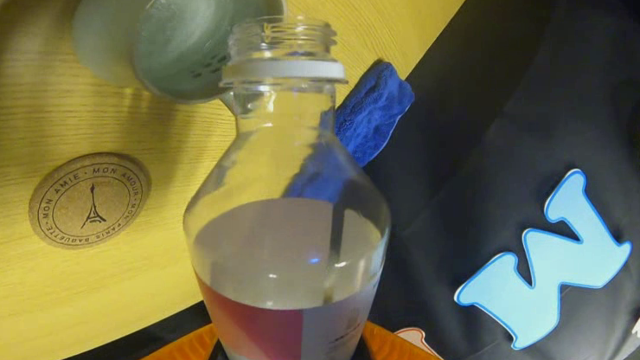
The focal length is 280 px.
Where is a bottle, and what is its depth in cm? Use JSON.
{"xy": [284, 216], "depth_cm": 6.8}
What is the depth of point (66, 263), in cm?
21.0
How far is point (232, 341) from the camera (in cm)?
8.8
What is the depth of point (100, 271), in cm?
26.1
